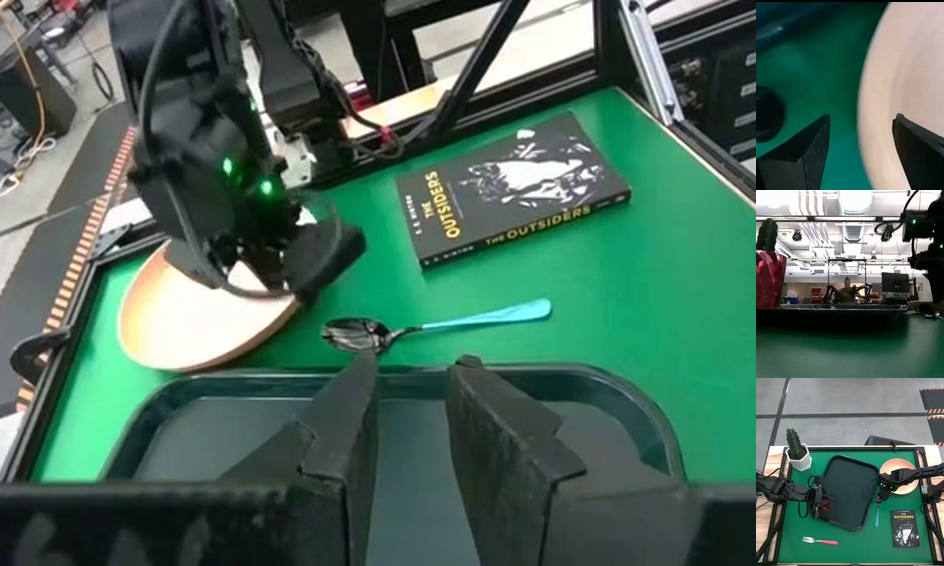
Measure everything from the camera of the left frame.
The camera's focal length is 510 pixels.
- Which one is closer up, the blue-handled spoon at (470, 321) or the black book at (519, 187)?
- The blue-handled spoon
- what's the real distance the blue-handled spoon at (470, 321) to the black book at (519, 187)
Give it in inches.
- Approximately 7.2 inches
- Please tell me the depth of pixel (12, 376) as seen from the camera. Give it in inches.
- Approximately 88.6 inches
- Now find how far pixel (497, 519) is from pixel (5, 76). Give it in inches.
- Approximately 214.2 inches
- How much farther away does pixel (700, 235) sit than pixel (497, 519)? Give it in inches.
- Approximately 16.0 inches
- what depth is pixel (354, 254) at
Give it in inches.
- Approximately 16.0 inches
